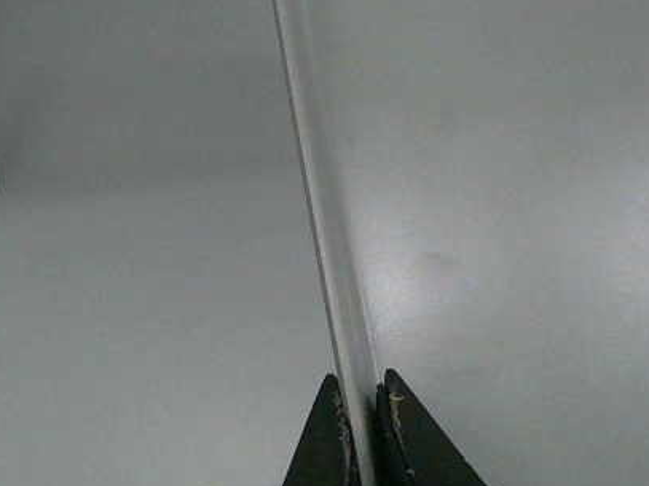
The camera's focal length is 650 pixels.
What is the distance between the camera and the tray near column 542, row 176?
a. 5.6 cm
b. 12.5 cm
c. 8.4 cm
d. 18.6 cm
b
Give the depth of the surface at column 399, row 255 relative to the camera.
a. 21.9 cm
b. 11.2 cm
b
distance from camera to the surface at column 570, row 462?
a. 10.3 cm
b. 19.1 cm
a
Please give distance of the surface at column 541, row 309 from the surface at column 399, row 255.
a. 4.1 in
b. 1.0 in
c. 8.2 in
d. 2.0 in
b
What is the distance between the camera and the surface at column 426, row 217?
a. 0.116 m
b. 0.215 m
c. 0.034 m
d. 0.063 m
a
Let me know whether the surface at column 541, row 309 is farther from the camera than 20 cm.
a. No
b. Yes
a
